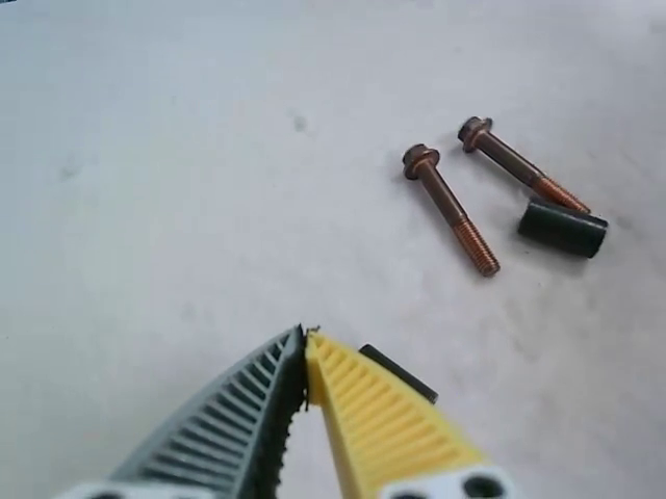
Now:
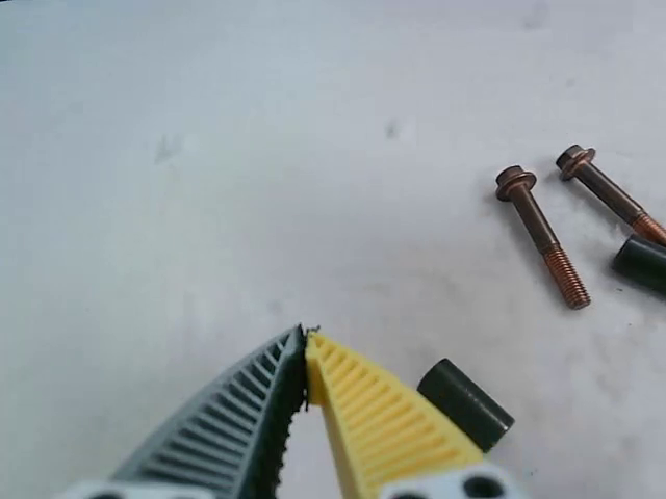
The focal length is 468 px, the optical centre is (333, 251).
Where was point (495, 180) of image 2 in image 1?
[402, 160]
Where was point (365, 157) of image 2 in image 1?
[273, 150]
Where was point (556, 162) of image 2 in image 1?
[458, 136]
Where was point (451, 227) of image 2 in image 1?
[363, 211]
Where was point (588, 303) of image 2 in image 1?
[498, 269]
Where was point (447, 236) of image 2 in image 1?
[361, 221]
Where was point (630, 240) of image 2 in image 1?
[531, 204]
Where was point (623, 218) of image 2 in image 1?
[524, 182]
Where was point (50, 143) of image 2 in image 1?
out of view
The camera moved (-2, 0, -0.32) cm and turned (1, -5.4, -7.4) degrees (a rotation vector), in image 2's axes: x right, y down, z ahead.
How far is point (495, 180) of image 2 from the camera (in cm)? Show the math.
Same point in image 1: (402, 160)
Lens distortion: small
Without the rotation = (402, 160) rotated by (-1, 5.4, 7.4) degrees = (458, 179)
Disparity in x = 458 - 495 = -37 px
Pixels from centre = 458 - 333 = 125 px
Depth = (focal length · move right - pixels from centre · move ahead) / disparity = (468 · (-2) - 125 · (-0.32)) / (-37) = (-936 - (-40)) / (-37) = -896 / (-37) = 24.2 cm
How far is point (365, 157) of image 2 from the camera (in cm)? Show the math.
Same point in image 1: (273, 150)
Lens distortion: small
Without the rotation = (273, 150) rotated by (-1, 5.4, 7.4) degrees = (330, 155)
Disparity in x = 330 - 365 = -35 px
Pixels from centre = 330 - 333 = -3 px
Depth = (focal length · move right - pixels from centre · move ahead) / disparity = (468 · (-2) - (-3) · (-0.32)) / (-35) = (-936 - 0.96) / (-35) = -936.96 / (-35) = 26.8 cm
